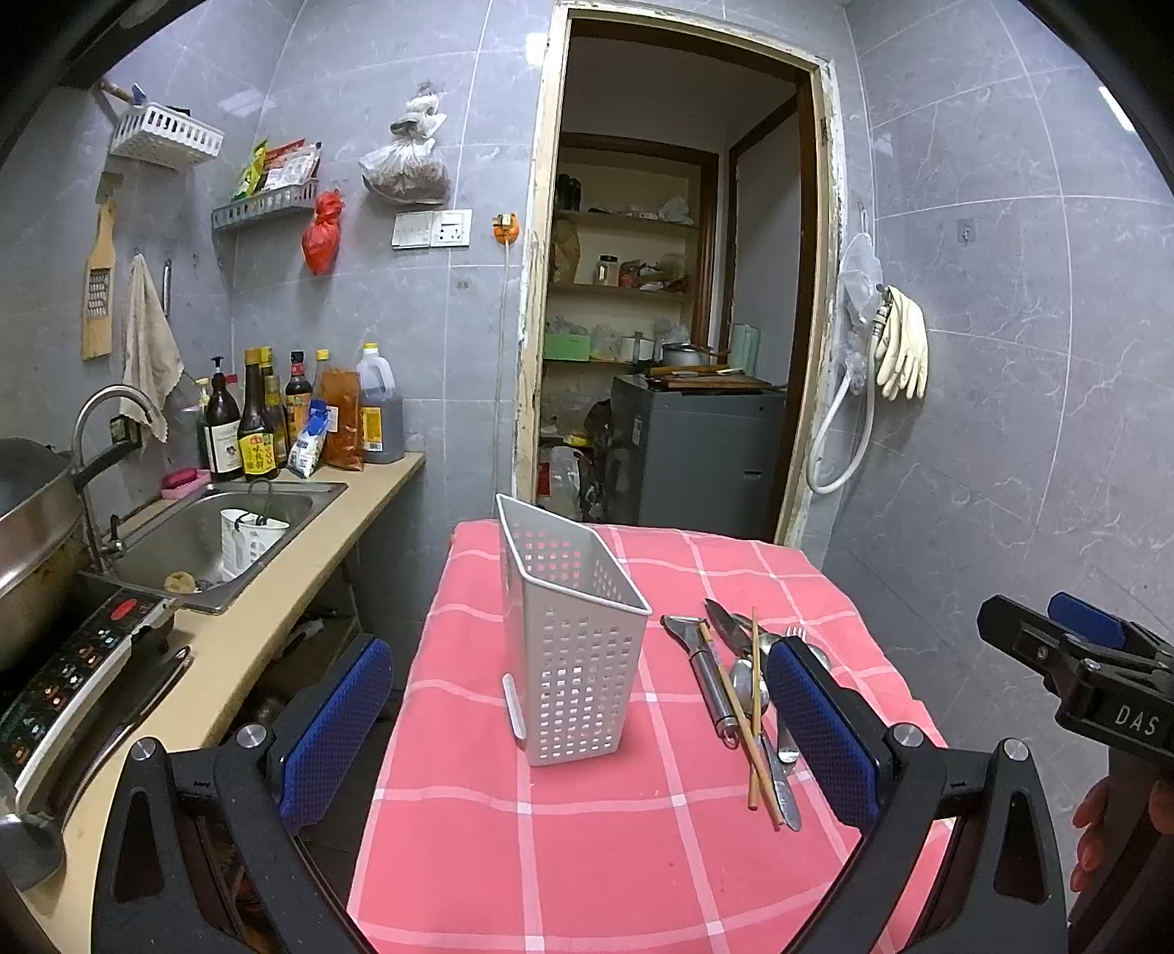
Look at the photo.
Prompt: Give the depth of the red checked tablecloth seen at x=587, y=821 relative to the camera. Roughly is fine. Use a full sentence.
Response: From the lens, the red checked tablecloth is about 247 mm away.

Prompt: How much distance separates the camera from the counter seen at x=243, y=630? Roughly is fine. Use a full sentence.
Response: In camera coordinates, the counter has a depth of 361 mm.

Prompt: Give me the range from the camera to the sink. Roughly is fine. Use a full sentence.
Response: The distance from the camera to the sink is 673 mm.

Prompt: For a two-finger grasp, how wide is the white perforated utensil holder? Roughly is fine. Use a full sentence.
Response: The width across the white perforated utensil holder works out to 72 mm.

Prompt: nearer the camera? the white perforated utensil holder or the open doorway
Use a full sentence.
Response: Between the white perforated utensil holder and the open doorway, the one more in the foreground is the white perforated utensil holder.

